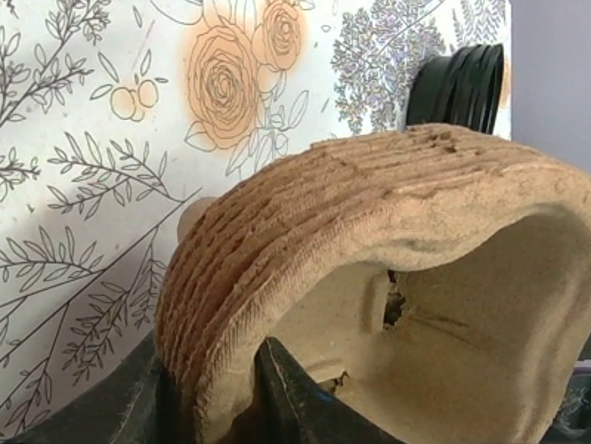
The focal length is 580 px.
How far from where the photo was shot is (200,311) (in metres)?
0.100

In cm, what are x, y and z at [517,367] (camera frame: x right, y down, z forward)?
(5.6, 3.7, 15.0)

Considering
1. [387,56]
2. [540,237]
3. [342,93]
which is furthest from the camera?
[387,56]

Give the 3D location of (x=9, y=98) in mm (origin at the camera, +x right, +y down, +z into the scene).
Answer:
(-70, -30, 137)

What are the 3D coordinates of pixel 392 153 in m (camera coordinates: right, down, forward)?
(0.018, -0.013, 0.116)

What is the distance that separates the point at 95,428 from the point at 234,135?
14.7 centimetres

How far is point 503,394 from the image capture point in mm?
155

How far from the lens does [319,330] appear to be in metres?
0.160

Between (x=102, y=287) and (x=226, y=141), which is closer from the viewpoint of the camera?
(x=102, y=287)

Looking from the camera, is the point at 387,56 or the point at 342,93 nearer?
the point at 342,93

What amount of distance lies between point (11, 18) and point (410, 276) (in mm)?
124

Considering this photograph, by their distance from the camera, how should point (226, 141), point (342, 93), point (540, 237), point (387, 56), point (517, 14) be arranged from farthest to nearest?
point (517, 14) > point (387, 56) > point (342, 93) > point (226, 141) > point (540, 237)

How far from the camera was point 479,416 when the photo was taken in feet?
0.526

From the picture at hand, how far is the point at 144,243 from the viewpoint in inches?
7.02

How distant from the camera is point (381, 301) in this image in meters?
0.170

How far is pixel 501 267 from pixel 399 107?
20.4 centimetres

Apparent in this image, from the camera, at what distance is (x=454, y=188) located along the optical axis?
0.106 metres

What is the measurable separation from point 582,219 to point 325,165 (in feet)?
0.175

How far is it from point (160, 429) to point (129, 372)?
1.3 cm

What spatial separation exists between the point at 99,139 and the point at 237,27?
7.4cm

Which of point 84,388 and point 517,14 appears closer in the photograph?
point 84,388

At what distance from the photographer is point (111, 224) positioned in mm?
167

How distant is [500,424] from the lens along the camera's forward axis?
0.514 ft
